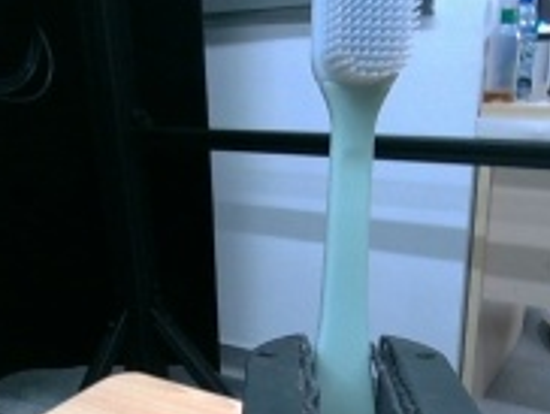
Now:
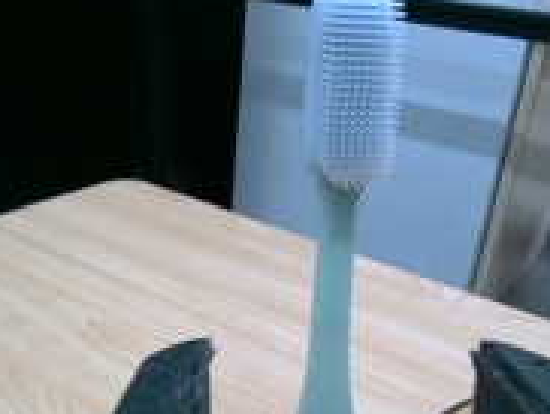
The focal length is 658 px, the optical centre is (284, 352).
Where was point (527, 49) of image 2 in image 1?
[475, 166]
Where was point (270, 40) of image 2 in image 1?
[240, 178]
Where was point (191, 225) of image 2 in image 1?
out of view
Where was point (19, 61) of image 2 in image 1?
[4, 228]
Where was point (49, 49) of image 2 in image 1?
[31, 213]
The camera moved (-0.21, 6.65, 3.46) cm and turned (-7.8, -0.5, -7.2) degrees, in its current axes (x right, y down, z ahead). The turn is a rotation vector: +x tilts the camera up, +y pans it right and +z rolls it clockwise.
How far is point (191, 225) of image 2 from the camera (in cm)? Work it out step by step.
Same point in image 1: out of view, so can't triangulate
Depth by eye ~ 49.2 cm
